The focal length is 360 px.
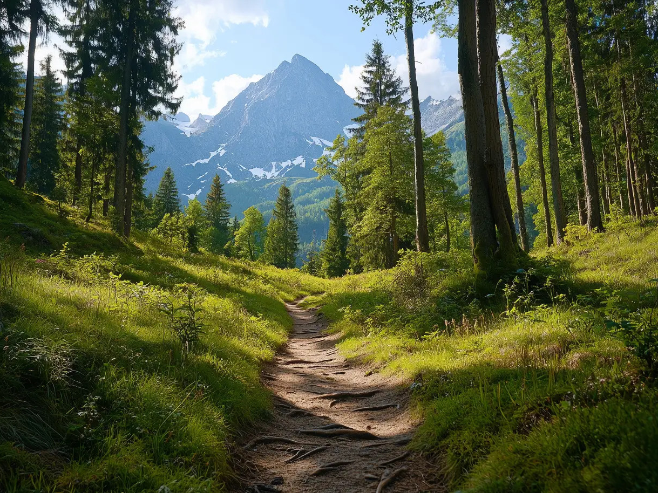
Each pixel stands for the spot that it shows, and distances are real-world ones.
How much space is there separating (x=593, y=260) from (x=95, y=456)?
43.1 feet

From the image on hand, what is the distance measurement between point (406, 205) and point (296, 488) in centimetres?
2320

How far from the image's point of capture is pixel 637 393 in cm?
284

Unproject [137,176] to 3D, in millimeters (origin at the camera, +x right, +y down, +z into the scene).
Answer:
(-12769, -4642, 22698)

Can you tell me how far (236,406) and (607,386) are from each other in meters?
3.75

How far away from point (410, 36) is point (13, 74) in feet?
80.0

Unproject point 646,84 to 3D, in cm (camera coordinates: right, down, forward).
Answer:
(1795, -926, 2233)

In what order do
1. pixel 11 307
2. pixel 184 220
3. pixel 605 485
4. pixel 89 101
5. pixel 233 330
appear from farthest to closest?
pixel 184 220, pixel 89 101, pixel 233 330, pixel 11 307, pixel 605 485

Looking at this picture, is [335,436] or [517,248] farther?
[517,248]

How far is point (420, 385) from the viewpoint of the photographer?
498 cm

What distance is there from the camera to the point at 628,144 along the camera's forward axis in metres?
21.8

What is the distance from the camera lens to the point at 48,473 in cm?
239

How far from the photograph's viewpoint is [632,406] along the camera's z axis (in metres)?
2.64

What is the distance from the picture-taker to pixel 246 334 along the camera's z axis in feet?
27.2

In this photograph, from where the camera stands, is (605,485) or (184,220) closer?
(605,485)

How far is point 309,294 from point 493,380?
20.7 m

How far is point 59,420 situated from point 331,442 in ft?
9.48

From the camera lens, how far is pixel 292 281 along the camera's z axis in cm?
2696

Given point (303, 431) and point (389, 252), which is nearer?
point (303, 431)

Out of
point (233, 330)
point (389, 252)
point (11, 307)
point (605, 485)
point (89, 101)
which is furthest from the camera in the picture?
point (389, 252)

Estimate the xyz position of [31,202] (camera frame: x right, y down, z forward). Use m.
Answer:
(-14.68, -2.17, 16.36)

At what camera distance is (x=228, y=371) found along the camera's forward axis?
205 inches

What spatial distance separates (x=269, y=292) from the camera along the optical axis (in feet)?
61.8
